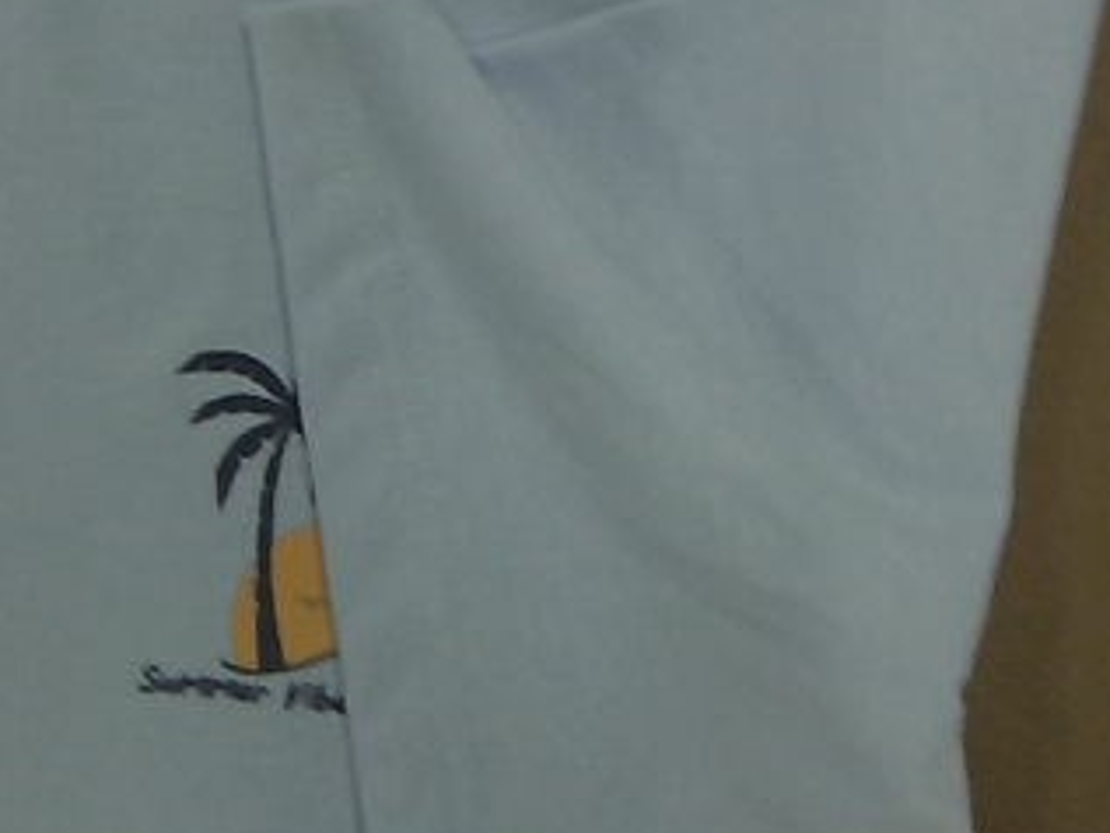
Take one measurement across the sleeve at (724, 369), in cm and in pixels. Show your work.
Actual size ≈ 13.3 cm
Opposite edges: (292, 346), (1019, 385)
Size in the image = √((1019 - 292)² + (385 - 346)²) = 728 px
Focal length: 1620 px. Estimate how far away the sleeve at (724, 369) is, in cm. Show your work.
Distance = focal length · actual size / size in the image = 1620 · 13.3 / 728 = 29.6 cm
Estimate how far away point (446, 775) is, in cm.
29.1
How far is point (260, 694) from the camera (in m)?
0.294
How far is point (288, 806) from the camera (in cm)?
29.3
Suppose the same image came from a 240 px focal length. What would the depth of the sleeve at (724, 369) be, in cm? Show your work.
Distance = focal length · actual size / size in the image = 240 · 13.3 / 728 = 4.4 cm
